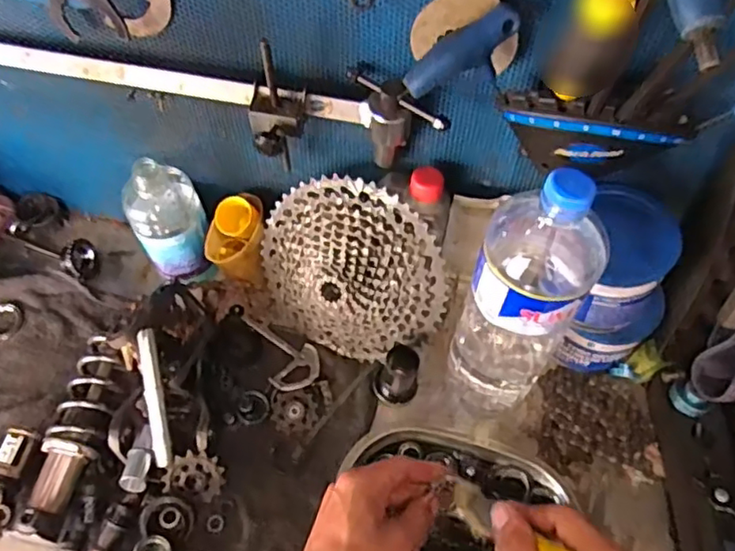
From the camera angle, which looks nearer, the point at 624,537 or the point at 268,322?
the point at 624,537

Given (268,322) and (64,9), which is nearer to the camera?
(64,9)

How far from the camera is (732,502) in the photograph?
21.58 inches

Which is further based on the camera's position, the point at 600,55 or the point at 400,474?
the point at 400,474

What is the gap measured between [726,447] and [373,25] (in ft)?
1.587

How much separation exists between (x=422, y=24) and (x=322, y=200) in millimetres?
199

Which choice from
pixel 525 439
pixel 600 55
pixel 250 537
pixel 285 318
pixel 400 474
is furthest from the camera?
pixel 285 318

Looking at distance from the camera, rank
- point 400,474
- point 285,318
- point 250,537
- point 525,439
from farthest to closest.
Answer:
point 285,318, point 525,439, point 250,537, point 400,474

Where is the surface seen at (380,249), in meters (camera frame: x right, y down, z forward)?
(0.012, -0.024, 0.580)

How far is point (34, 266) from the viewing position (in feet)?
2.404

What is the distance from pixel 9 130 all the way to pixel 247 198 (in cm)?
27.5

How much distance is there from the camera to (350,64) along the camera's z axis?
0.509m

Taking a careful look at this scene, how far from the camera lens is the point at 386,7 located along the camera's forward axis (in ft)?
1.529

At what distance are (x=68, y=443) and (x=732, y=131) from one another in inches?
25.13

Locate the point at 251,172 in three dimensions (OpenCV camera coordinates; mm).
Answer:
(-120, -106, 638)

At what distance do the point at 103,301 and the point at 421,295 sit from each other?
36.2 cm

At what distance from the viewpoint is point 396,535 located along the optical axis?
1.428ft

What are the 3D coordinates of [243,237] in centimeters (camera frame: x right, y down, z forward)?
(-12.9, -3.9, 64.3)

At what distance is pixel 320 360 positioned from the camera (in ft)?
2.163

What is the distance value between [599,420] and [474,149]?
0.299 metres

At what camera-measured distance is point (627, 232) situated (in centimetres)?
54.4

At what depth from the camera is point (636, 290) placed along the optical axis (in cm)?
52.7

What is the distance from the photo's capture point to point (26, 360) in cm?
66.5
